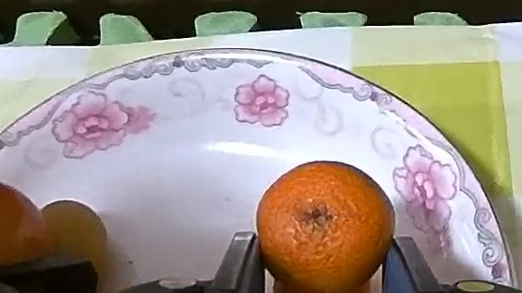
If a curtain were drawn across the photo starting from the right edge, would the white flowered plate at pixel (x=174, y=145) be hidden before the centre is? no
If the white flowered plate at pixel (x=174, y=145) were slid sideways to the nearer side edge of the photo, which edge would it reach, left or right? left
